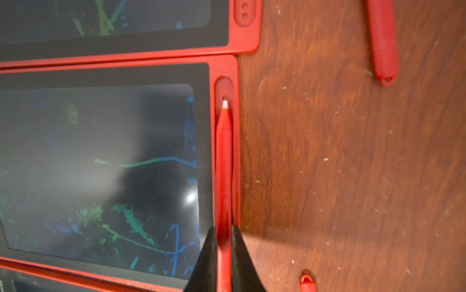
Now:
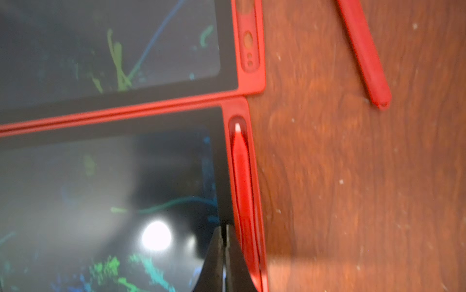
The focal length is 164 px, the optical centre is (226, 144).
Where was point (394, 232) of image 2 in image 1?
[369, 215]
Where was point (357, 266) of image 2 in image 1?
[327, 241]
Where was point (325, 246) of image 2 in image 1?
[299, 220]
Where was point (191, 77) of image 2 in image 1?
[178, 26]
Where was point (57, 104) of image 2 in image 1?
[37, 45]
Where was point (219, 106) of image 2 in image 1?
[206, 64]
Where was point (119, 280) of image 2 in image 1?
[102, 226]
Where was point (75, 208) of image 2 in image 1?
[61, 156]
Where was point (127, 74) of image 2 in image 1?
[109, 16]
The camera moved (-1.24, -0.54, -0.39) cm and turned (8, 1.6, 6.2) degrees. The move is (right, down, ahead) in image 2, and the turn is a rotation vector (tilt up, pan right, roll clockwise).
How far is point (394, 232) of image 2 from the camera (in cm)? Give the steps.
In image 1: (369, 215)
Lens distortion: small, but non-square pixels can throw off triangulation
Depth ≈ 9.0 cm
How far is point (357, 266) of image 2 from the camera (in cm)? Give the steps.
In image 1: (327, 241)
Lens distortion: small, but non-square pixels can throw off triangulation
Depth ≈ 9.3 cm
